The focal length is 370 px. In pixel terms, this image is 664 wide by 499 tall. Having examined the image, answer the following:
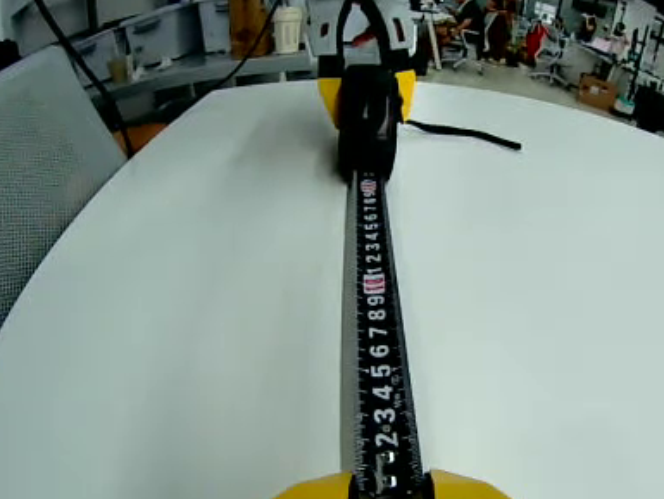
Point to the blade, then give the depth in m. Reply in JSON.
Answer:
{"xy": [380, 342], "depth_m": 0.154}

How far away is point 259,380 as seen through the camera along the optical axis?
0.15 metres

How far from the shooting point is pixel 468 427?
0.429 feet

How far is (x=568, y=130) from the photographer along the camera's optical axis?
42.1 centimetres

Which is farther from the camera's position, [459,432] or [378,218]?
[378,218]

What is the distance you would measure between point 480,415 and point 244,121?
1.319ft

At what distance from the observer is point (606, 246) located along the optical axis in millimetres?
220

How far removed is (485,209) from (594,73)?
5327 millimetres

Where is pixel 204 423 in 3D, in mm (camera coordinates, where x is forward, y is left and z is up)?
(139, 58, -72)

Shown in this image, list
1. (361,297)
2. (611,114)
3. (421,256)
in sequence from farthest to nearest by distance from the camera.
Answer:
1. (611,114)
2. (421,256)
3. (361,297)

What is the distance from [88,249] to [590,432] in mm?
347

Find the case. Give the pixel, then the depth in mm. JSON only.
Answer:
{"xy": [364, 144], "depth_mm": 261}

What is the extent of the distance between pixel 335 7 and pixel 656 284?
0.35 meters

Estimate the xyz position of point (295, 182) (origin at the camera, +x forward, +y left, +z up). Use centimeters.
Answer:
(28.9, 3.0, 5.4)

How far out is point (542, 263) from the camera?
0.675ft

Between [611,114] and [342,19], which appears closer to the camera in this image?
[342,19]

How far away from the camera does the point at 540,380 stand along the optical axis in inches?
5.63

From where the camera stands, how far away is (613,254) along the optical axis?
8.35 inches

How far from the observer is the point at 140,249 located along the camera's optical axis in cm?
23.7
